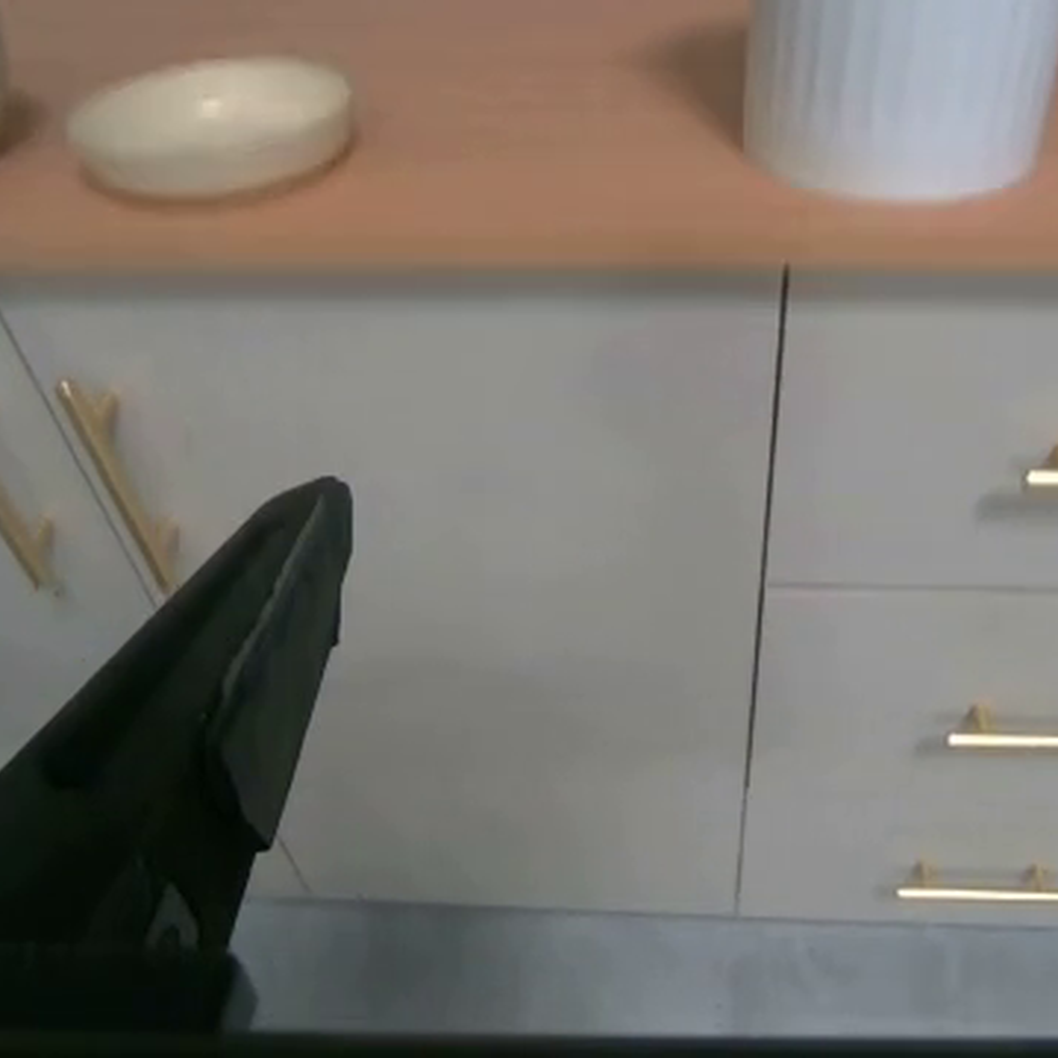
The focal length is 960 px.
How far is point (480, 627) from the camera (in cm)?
64.4
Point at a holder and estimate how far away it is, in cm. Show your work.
Position in the image: (909, 86)
Endpoints: (745, 101), (1047, 101)
Span in the image = 1047 - 745 = 302 px
True span ≈ 13.3 cm
Distance from the camera = focal length * true span / span in the image = 960 * 13.3 / 302 = 42.3 cm
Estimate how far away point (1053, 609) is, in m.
0.60
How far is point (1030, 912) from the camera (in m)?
0.91
